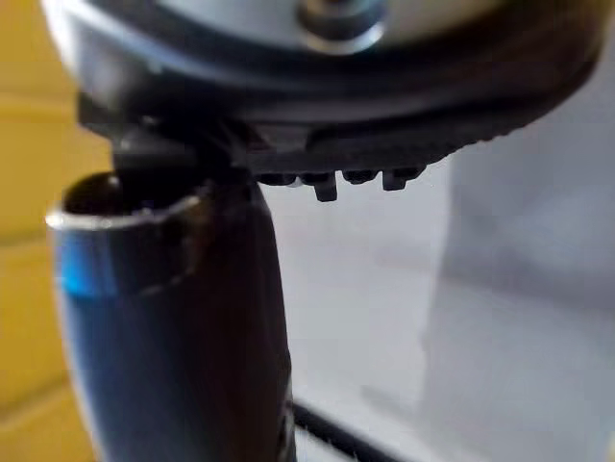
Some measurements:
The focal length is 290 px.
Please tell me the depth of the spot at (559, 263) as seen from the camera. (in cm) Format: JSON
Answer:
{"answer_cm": 16.2}
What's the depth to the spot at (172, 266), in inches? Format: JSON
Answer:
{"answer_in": 1.7}
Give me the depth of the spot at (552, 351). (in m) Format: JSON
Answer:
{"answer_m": 0.169}
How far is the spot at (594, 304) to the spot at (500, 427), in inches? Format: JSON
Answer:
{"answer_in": 3.9}
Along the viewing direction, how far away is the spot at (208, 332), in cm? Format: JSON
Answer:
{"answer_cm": 4.7}
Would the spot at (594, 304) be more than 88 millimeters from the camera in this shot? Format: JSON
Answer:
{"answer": true}
